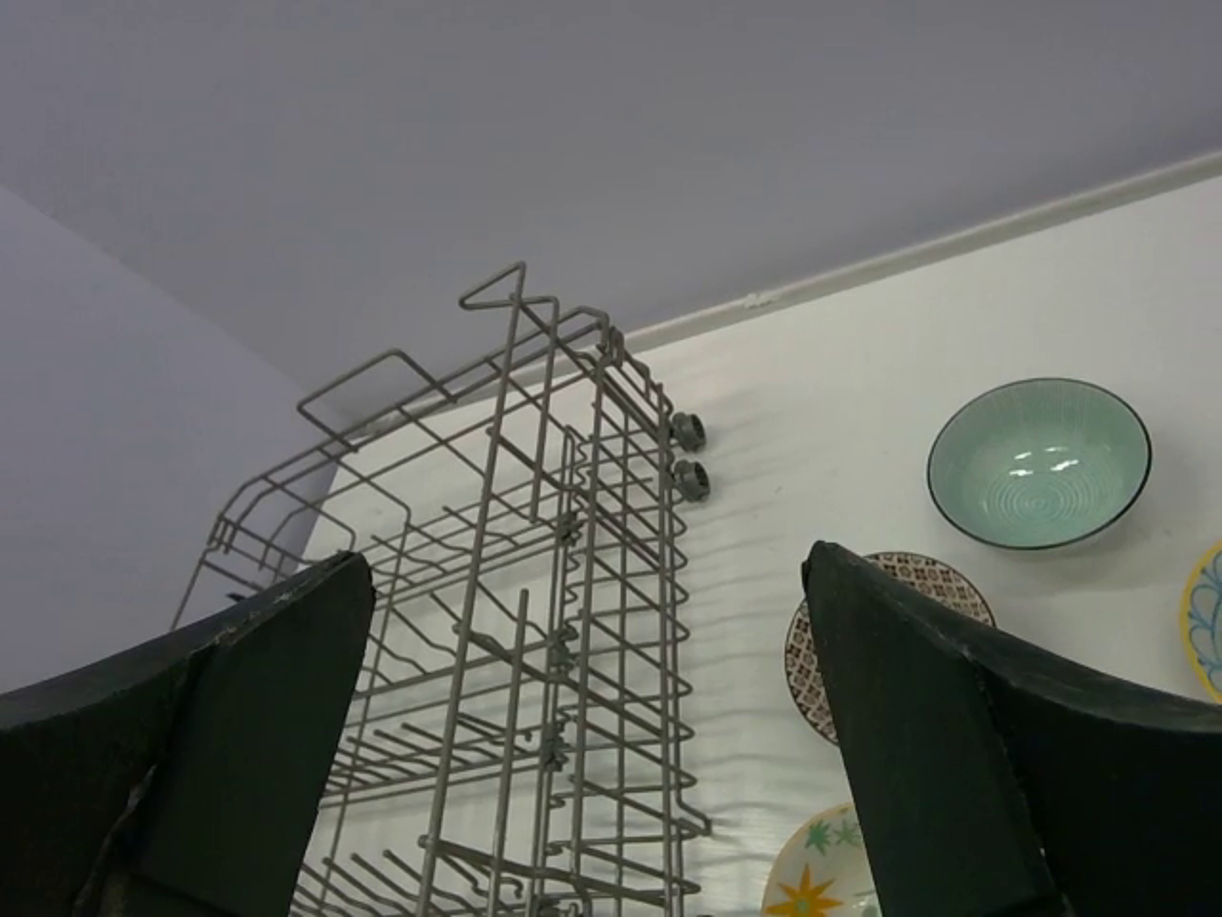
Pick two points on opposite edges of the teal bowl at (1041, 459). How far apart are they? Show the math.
Real span ≈ 9.9 cm
Edge pixels: (1039, 379), (1039, 547)
Span in pixels = 547 − 379 = 168 px
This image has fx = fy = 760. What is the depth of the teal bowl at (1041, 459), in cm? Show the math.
Distance = focal length × real span / span in pixels = 760 × 9.9 / 168 = 44.8 cm
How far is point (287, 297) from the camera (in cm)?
85.0
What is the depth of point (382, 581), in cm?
78.7
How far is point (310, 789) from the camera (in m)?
0.118
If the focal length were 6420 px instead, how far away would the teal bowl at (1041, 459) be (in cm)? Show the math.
Distance = focal length × real span / span in pixels = 6420 × 9.9 / 168 = 378.3 cm
